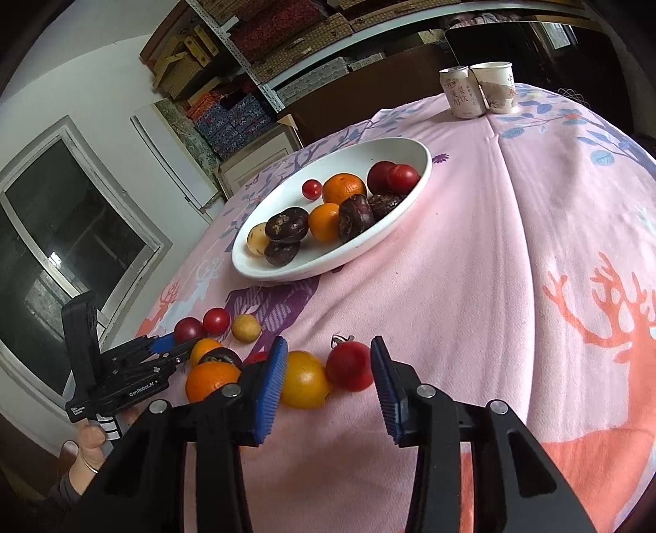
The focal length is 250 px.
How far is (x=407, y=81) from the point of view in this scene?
80.7cm

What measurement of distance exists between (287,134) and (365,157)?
1.01 meters

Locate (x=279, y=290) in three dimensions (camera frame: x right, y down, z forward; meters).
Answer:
(-0.050, 0.011, 0.251)

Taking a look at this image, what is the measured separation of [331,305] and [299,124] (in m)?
1.24

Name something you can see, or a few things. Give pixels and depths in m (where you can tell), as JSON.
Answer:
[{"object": "paper cup", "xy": [496, 85]}, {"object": "can", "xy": [461, 94], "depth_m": 0.277}]

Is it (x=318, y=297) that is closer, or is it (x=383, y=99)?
(x=318, y=297)

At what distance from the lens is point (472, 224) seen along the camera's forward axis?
0.17 m

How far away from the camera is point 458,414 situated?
65 millimetres

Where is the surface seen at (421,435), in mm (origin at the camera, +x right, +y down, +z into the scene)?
(27, 46, 61)

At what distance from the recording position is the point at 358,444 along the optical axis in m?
0.11

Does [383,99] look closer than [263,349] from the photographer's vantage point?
No

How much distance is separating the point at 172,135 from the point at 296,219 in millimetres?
1587

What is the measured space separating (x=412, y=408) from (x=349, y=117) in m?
1.25

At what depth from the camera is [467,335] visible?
0.407 feet

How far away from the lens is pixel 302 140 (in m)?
1.16

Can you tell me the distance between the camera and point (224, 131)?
1.31 m

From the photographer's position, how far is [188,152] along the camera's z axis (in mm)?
1292

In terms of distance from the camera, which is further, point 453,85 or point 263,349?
point 453,85
